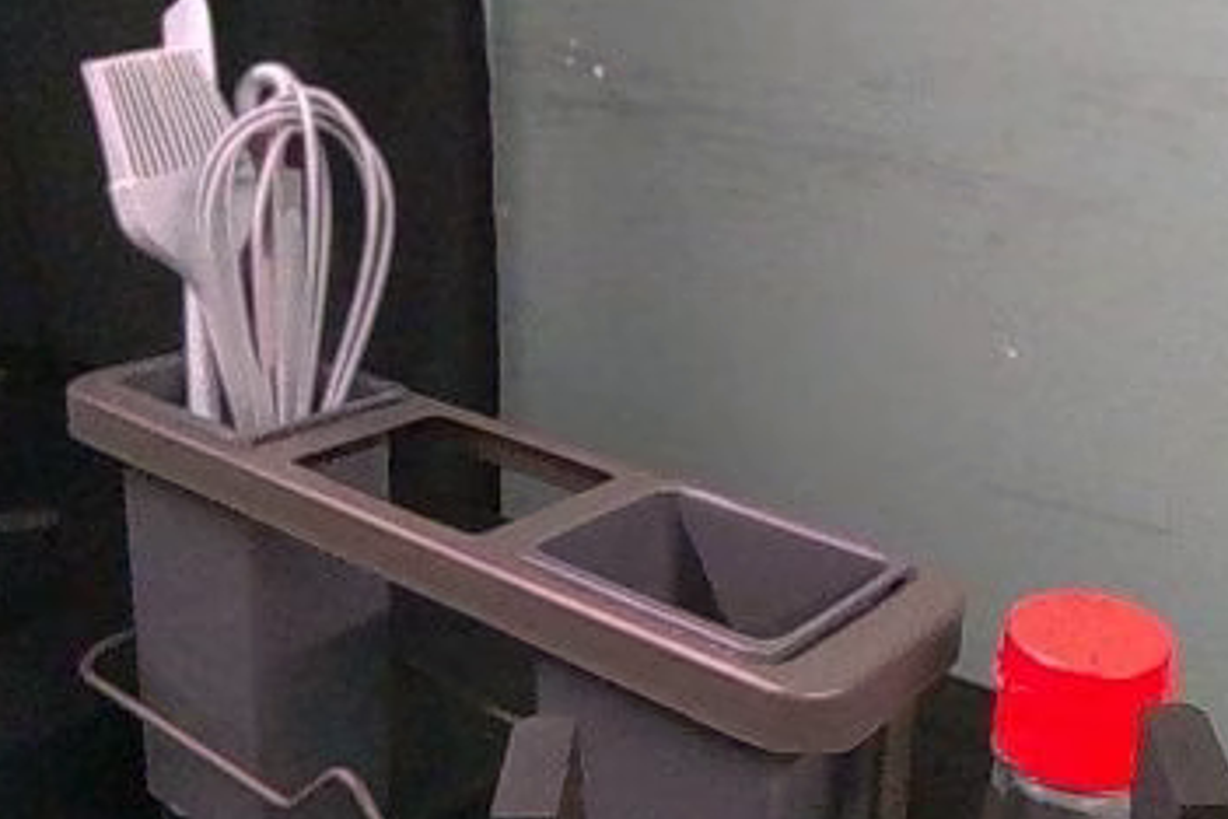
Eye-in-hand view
Question: I need the width of the red cap. (in m) A rough figure will do.
Answer: 0.03m.

Question: Work out how far the red cap is from the camera's viewpoint. (in m) A rough figure will do.
Answer: 0.23m.

